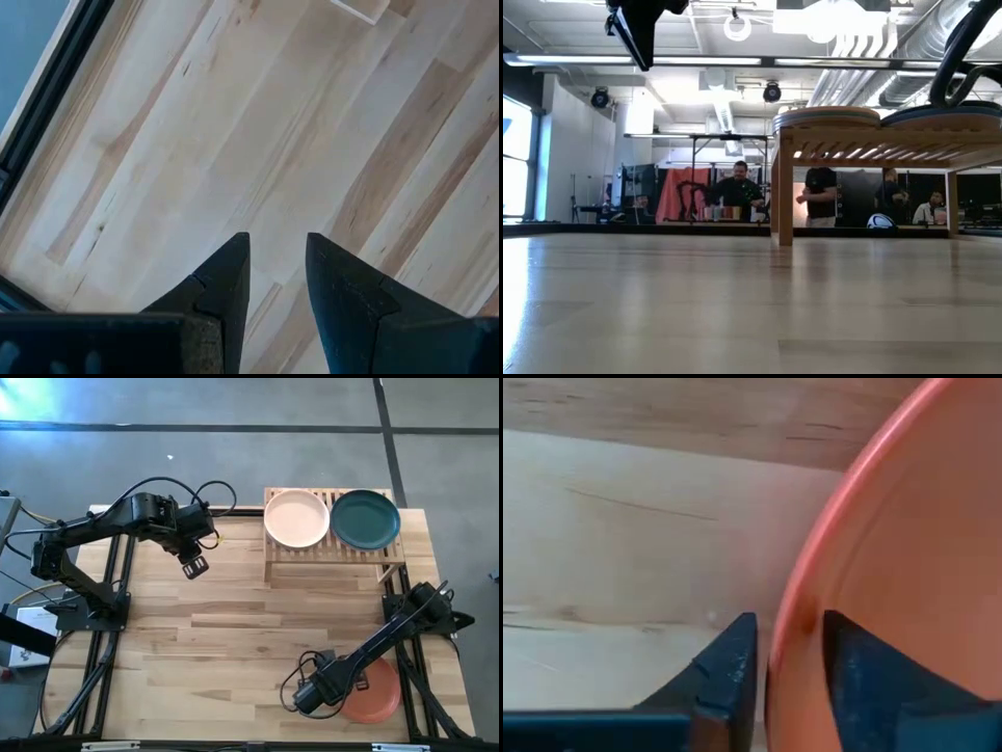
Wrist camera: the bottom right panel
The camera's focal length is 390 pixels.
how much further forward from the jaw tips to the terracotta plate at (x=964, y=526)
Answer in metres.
0.021m
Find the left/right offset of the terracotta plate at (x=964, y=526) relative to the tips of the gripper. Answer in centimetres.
5.4cm right
